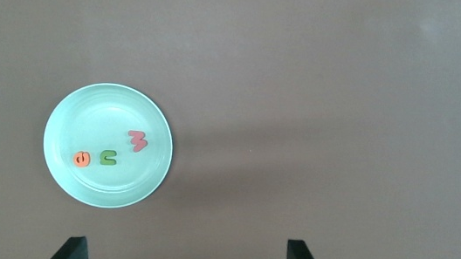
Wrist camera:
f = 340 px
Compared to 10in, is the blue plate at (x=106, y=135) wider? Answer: Nope
